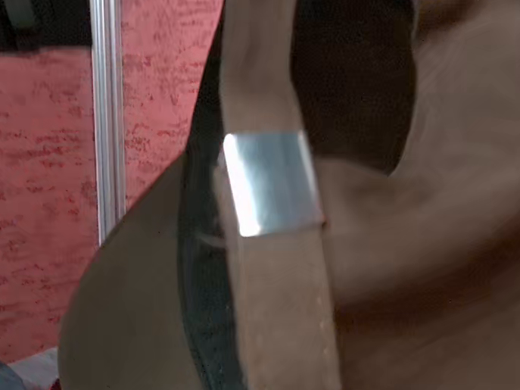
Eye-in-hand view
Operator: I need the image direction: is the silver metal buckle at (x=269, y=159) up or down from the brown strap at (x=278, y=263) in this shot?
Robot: up
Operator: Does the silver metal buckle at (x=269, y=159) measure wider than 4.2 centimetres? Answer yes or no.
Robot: no
